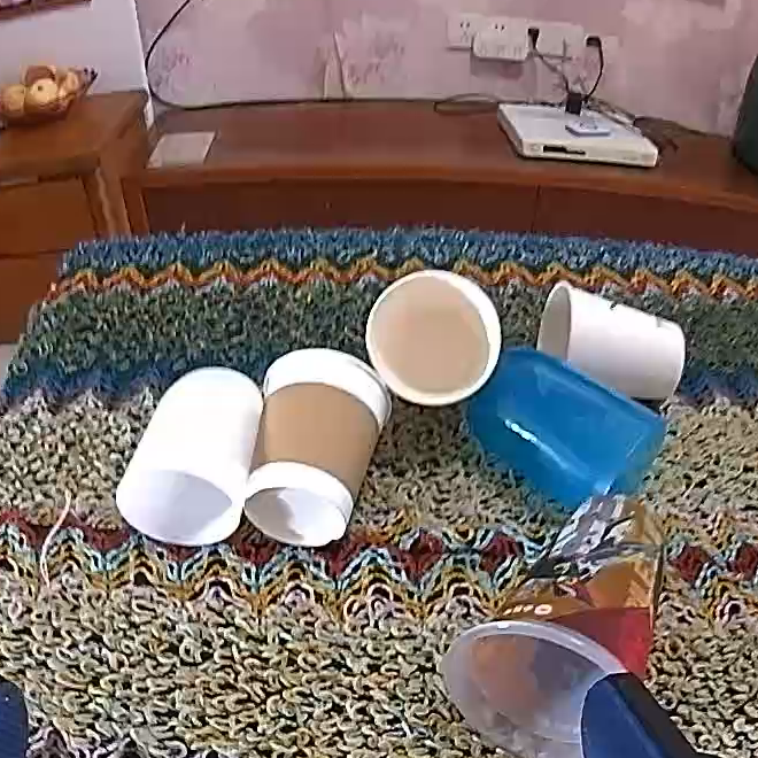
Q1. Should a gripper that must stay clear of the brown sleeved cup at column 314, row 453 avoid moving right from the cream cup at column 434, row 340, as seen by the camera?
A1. no

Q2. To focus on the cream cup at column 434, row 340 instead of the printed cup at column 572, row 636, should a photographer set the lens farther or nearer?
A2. farther

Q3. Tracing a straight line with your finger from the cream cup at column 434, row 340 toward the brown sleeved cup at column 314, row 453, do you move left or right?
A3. left

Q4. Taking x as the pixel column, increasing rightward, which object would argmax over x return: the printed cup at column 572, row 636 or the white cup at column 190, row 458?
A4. the printed cup

